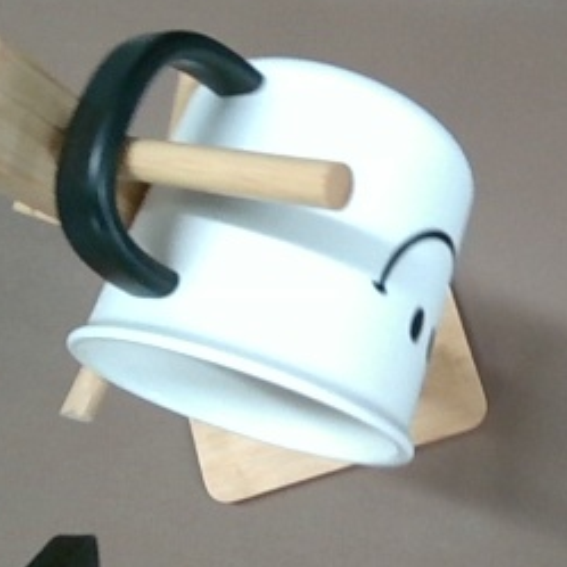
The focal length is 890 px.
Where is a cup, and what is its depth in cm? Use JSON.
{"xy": [274, 322], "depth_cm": 19.7}
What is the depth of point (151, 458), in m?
0.49
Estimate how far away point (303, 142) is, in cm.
21.4
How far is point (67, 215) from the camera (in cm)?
18.6
